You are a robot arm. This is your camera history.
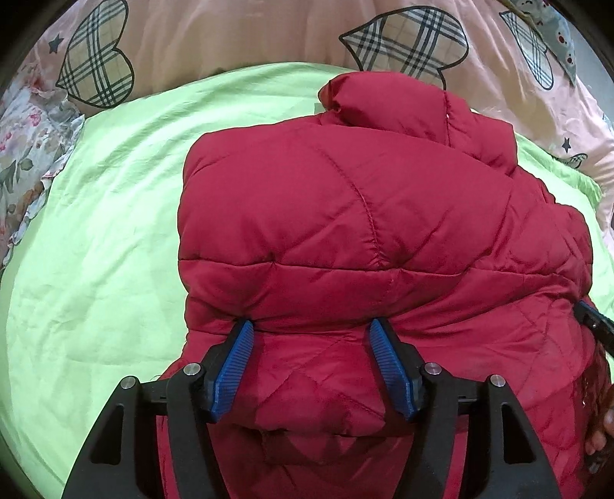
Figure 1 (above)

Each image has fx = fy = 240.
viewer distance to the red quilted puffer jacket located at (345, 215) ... 9.2 cm
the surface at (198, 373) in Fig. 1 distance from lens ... 6.6 cm
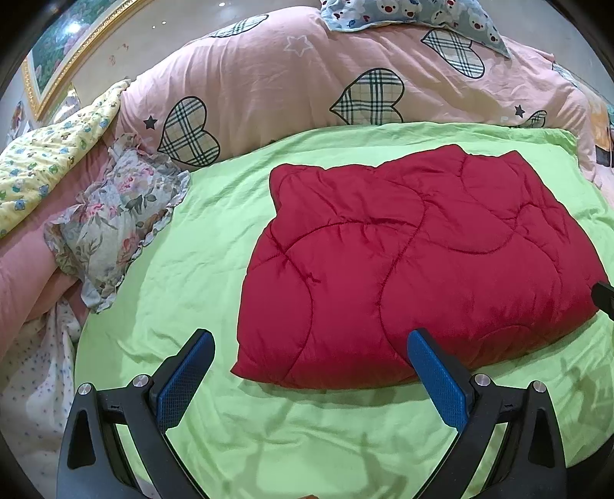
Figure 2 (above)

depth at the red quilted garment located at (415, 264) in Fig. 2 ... 19.5 cm
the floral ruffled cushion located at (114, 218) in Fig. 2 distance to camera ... 40.1 cm
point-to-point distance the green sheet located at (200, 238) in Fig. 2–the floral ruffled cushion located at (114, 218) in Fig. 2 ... 23.2 cm
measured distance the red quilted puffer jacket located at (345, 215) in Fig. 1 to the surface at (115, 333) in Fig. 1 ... 17.7 cm
